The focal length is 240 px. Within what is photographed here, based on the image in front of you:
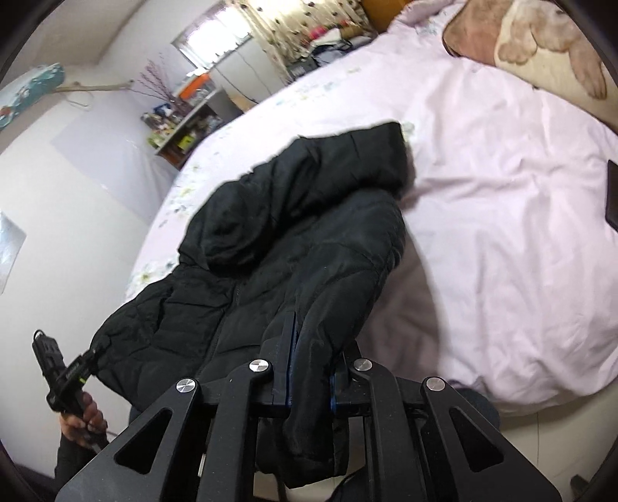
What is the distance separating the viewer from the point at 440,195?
0.276m

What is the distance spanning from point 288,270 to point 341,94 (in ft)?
2.067

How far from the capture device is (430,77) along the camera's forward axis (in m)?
0.420

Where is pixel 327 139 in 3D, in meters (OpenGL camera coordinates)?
(0.033, 0.197, -0.355)

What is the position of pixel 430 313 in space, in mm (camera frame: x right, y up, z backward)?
(125, -55, -217)

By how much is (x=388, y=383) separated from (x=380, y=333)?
181 mm

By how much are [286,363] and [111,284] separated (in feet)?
5.188

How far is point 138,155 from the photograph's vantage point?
1450 mm

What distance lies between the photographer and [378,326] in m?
0.242

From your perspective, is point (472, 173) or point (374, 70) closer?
point (472, 173)

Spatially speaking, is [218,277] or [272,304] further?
[218,277]

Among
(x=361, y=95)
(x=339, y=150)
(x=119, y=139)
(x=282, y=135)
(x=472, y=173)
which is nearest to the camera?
(x=472, y=173)

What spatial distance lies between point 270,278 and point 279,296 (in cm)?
3.7

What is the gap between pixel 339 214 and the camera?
0.296 meters

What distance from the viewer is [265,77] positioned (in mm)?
1563

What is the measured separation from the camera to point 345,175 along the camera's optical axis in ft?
1.040

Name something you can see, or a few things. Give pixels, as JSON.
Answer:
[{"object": "dark phone", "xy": [612, 193]}]

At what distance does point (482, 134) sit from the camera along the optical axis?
271 millimetres
